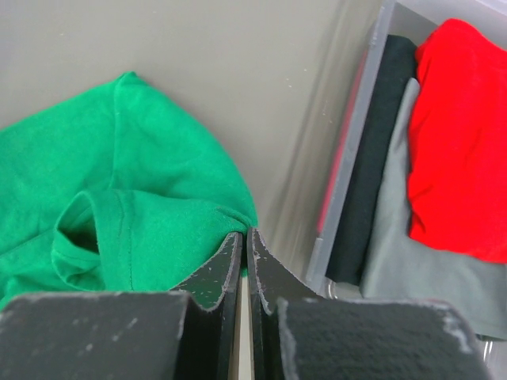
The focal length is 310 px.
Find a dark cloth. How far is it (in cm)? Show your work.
Pixel: (398, 65)
Opposite edges: (341, 281), (406, 38)
Size in the image = sqrt((406 - 341)^2 + (281 - 38)^2) = 252 px
True size: about 26.3 cm
Distance = focal length * true size / size in the image = 310 * 26.3 / 252 = 32.4 cm
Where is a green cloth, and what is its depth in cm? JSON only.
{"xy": [132, 182], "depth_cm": 29.5}
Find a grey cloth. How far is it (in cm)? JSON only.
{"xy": [404, 268], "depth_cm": 30.2}
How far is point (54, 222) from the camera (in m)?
0.285
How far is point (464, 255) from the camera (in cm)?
31.8
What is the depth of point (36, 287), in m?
0.270
